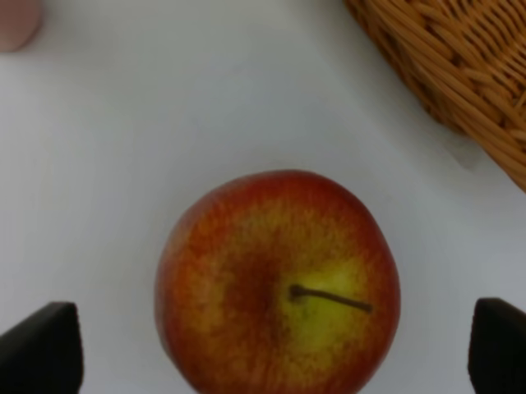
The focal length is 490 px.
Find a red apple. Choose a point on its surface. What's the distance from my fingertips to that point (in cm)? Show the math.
Where the fingertips would meet: at (281, 327), depth ≈ 12.0 cm
Red apple: at (274, 287), depth ≈ 14.1 cm
Ahead = object depth − fingertip depth = 14.1 − 12.0 = 2.1 cm
Right of the fingertips ≈ -0.1 cm
Down from the fingertips ≈ -0.6 cm
Straight-line distance = √(ahead² + right² + down²) = √(2.1² + (-0.1)² + (-0.6)²) = 2.2 cm
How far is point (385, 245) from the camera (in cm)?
15.5
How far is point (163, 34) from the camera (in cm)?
19.9
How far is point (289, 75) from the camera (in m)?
0.214
